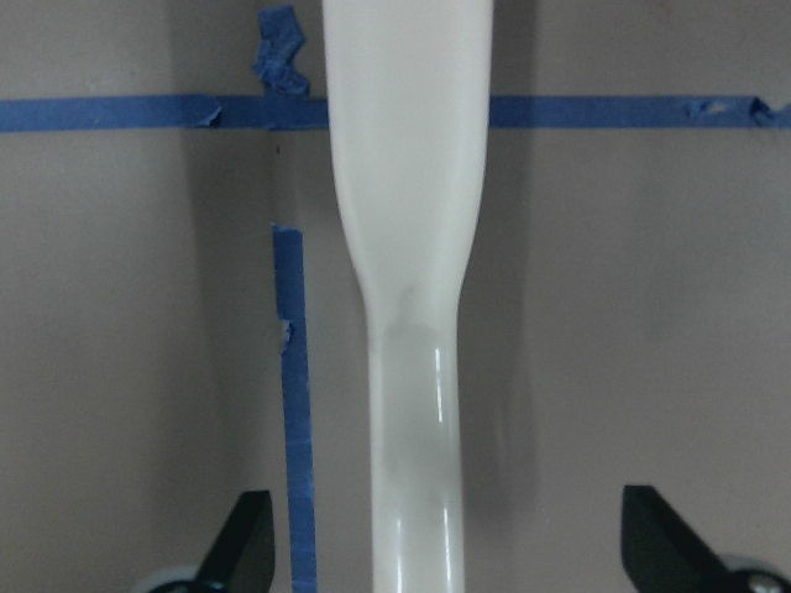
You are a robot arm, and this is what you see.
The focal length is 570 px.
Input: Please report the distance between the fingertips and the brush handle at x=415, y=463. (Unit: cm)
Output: approx 1.7 cm
